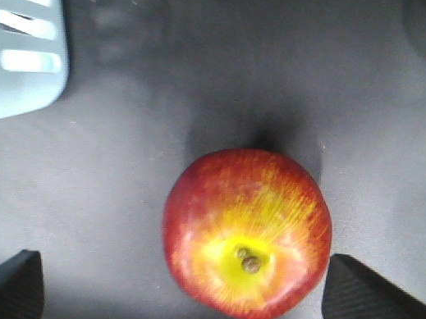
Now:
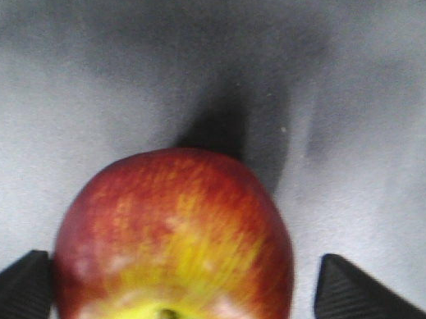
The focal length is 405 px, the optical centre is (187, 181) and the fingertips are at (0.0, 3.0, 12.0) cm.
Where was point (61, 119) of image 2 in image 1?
[158, 128]
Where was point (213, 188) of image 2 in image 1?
[284, 167]
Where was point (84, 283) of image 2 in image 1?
[196, 220]
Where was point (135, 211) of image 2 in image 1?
[233, 176]
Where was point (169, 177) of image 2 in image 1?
[254, 159]
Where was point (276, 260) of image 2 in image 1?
[322, 219]
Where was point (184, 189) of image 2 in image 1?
[265, 166]
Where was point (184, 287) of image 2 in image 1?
[264, 225]
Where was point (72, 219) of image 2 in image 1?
[185, 182]
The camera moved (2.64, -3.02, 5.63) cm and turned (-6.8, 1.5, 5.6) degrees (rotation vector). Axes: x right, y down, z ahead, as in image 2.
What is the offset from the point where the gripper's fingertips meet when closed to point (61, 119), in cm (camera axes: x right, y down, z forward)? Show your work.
Match in image 1: (158, 128)
Lens distortion: small
With the camera's turn undone = (158, 128) rotated by (6.8, -1.5, -5.6) degrees = (139, 82)
Shift in x = 139 - 61 = 78 px
Pixels from centre = 139 - 187 = -48 px
Depth = (focal length * move right - pixels from centre * move ahead) / shift = (405 * 2.64 - (-48) * 5.63) / 78 = (1069.2 - (-270.24)) / 78 = 1339.44 / 78 = 17.2 cm
Right of the camera = (x - centre x) * depth / focal length = (61 - 187) * 17.2 / 405 = -5.4 cm
Down from the camera = (y - centre y) * depth / focal length = (119 - 181) * 17.2 / 405 = -2.6 cm
From the fingertips = (right, down, depth) - fingertips = (-5.4, -2.6, 17.2) - (0.0, 3.0, 12.0) = (-5.4, -5.6, 5.2) cm
Between the fingers? no
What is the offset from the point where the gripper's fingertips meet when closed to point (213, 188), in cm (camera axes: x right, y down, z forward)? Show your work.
Match in image 1: (284, 167)
Lens distortion: small
With the camera's turn undone = (284, 167) rotated by (6.8, -1.5, -5.6) degrees = (270, 110)
Shift in y = 110 - 188 = -78 px
Pixels from centre = 110 - 181 = -71 px
Depth = (focal length * move down - pixels from centre * move ahead) / shift = (405 * (-3.02) - (-71) * 5.63) / (-78) = (-1223.1 - (-399.73)) / (-78) = -823.37 / (-78) = 10.6 cm
Right of the camera = (x - centre x) * depth / focal length = (213 - 187) * 10.6 / 405 = 0.7 cm
Down from the camera = (y - centre y) * depth / focal length = (188 - 181) * 10.6 / 405 = 0.2 cm
From the fingertips = (right, down, depth) - fingertips = (0.7, 0.2, 10.6) - (0.0, 3.0, 12.0) = (0.7, -2.8, -1.4) cm
Between the fingers? no
